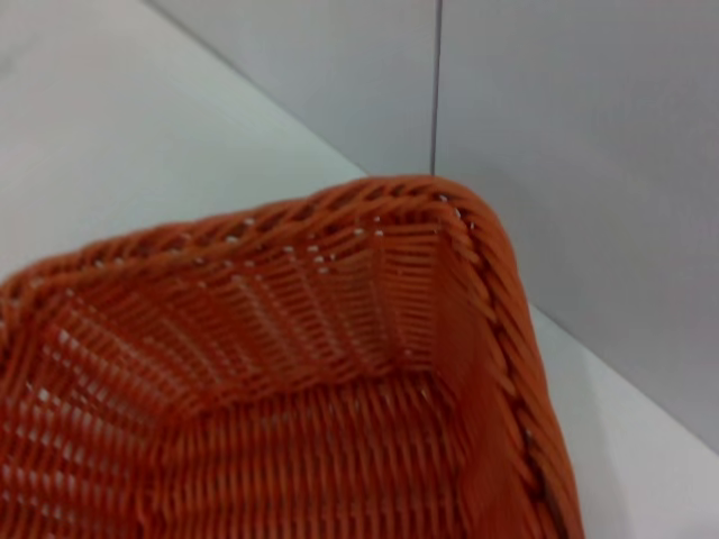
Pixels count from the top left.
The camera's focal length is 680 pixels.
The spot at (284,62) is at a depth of 15.6 in.
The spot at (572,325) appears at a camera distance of 13.8 in.
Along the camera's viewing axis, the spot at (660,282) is 10.8 in out.
